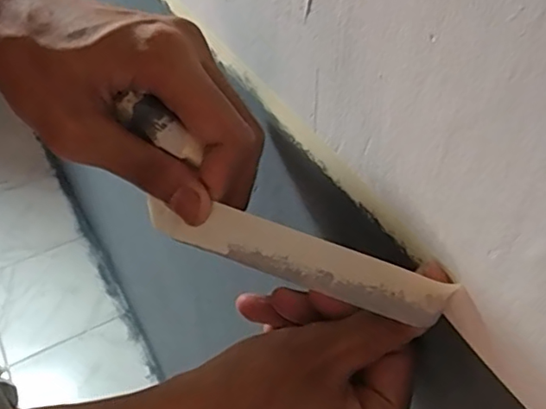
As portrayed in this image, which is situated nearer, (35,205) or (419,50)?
(419,50)

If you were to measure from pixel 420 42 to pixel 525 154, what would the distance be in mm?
50

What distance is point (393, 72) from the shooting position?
0.649 ft

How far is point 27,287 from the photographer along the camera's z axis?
1.443 metres

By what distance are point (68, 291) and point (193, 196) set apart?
52.27 inches

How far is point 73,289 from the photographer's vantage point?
1.452 m

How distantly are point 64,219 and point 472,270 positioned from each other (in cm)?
159.5

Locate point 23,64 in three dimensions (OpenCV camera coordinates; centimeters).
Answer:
(-10.2, -5.7, 22.6)

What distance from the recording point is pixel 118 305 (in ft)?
4.717

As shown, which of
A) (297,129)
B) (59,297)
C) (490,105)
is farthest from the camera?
(59,297)

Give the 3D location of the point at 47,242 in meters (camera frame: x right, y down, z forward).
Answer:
(-0.631, 0.108, 1.557)

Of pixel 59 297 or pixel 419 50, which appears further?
pixel 59 297

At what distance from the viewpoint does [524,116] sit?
154mm

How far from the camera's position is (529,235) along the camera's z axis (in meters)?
0.170

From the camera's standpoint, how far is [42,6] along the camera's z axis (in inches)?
9.15

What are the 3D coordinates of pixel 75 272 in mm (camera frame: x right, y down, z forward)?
(-532, 183, 1494)

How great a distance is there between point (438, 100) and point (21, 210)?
65.87 inches

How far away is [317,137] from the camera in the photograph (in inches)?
10.30

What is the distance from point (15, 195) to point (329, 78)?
166.6 cm

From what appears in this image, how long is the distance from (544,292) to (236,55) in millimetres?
195

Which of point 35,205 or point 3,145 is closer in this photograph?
point 35,205

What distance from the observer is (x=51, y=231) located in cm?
159.4

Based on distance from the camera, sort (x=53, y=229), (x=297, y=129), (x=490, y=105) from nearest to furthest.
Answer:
(x=490, y=105) < (x=297, y=129) < (x=53, y=229)
